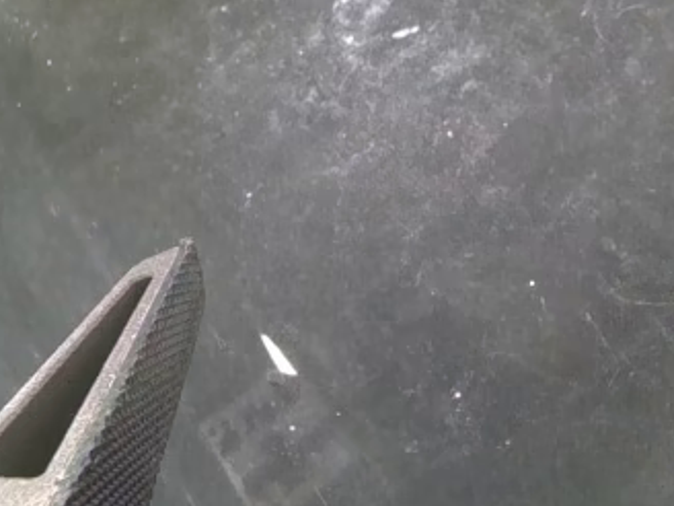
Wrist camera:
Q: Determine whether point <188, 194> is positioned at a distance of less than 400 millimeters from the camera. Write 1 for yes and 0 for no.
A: 1
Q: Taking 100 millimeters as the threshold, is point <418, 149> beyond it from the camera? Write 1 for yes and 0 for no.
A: 1
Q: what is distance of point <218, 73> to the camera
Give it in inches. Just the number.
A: 12.8
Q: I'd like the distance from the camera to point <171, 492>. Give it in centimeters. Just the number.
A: 26.9
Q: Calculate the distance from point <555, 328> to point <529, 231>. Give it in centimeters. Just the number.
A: 3.9
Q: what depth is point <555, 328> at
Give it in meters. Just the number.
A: 0.235
